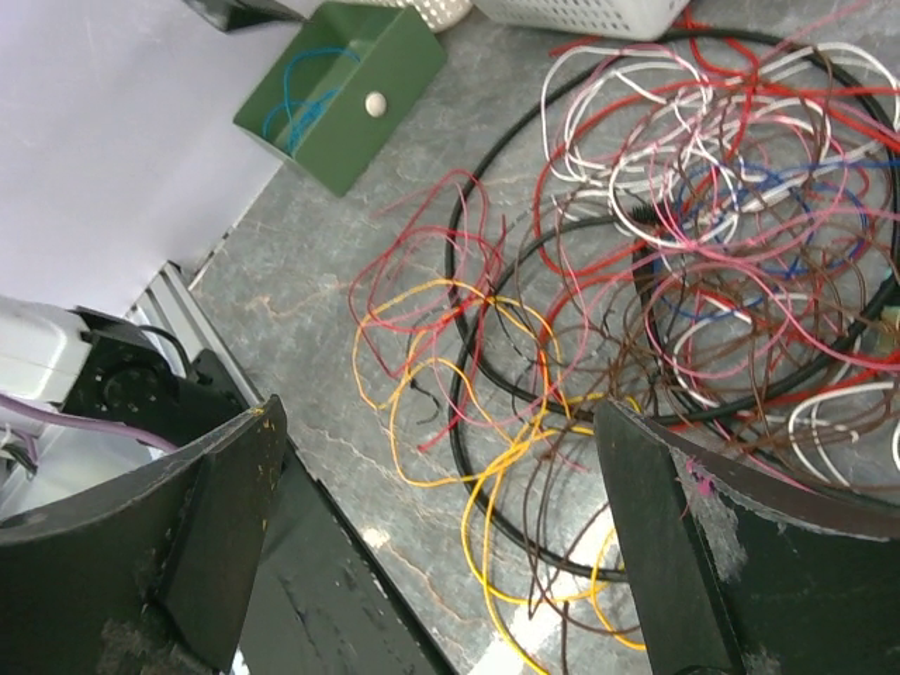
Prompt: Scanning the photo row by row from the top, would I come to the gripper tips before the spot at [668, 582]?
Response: Yes.

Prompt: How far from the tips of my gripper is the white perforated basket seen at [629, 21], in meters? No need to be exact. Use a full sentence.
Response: The white perforated basket seen at [629, 21] lies roughly 0.37 m from the fingertips.

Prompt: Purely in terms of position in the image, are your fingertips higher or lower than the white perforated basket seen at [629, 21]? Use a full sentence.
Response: The fingertips are lower in the image.

